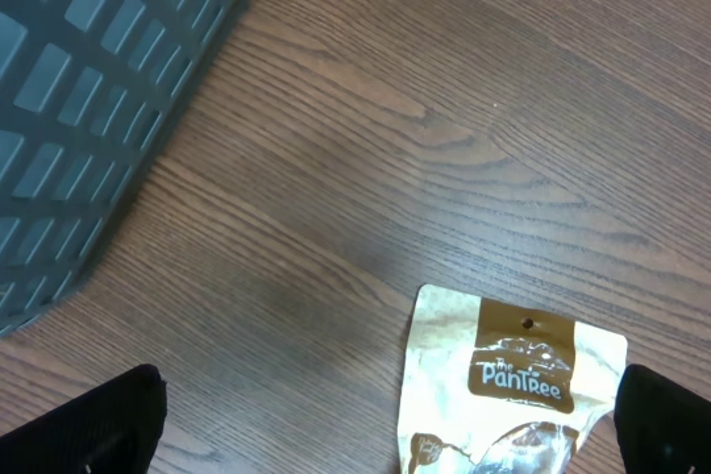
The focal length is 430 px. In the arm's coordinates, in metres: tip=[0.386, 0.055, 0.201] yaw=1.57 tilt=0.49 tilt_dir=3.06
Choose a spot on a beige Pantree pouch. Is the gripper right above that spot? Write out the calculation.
Beige Pantree pouch: pixel (515, 369)
Spot straight below the gripper: (368, 295)
Gap right in the picture ≈ 0.097 m
Gap up in the picture ≈ -0.047 m
Picture right, in the arm's axes = (cos(yaw), sin(yaw)) = (cos(1.57), sin(1.57)) = (0.001, 1.000)
Picture up, in the arm's axes = (-sin(yaw), cos(yaw)) = (-1.000, 0.001)
Move = gap right × picture right + gap up × picture up = 0.097 × (0.001, 1.000) + (-0.047) × (-1.000, 0.001) = (0.047, 0.097) m
Target = tip + move = (0.386, 0.055) + (0.047, 0.097) = (0.433, 0.152) m
Distance to move = √(0.047² + 0.097²) = 0.108 m
Lined up (within 0.02 m)? 0.108 ≥ 0.02, so no
